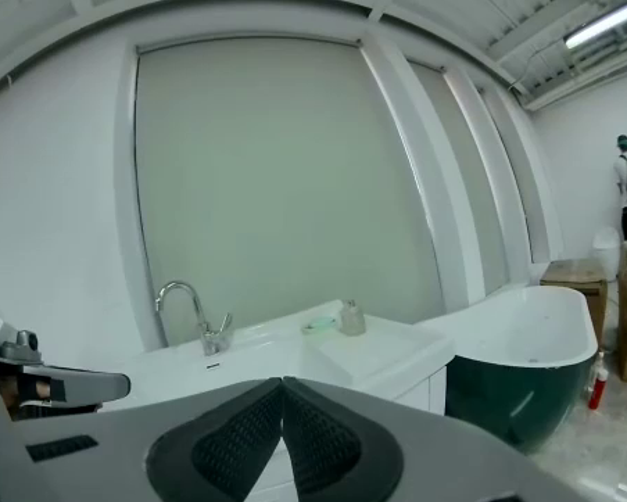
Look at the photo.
far object the point at (358, 343) vs the point at (414, 289): The point at (414, 289).
viewer distance to the point at (207, 162): 87.3 cm.
depth of the point at (267, 121): 100.4 cm.
the point at (433, 171) camera range: 120.9 cm.
the point at (339, 151) z distance from camera: 112.4 cm.
the point at (384, 229) depth from viewpoint: 116.1 cm.
the point at (358, 343)–the point at (339, 151) distance: 98.9 cm.
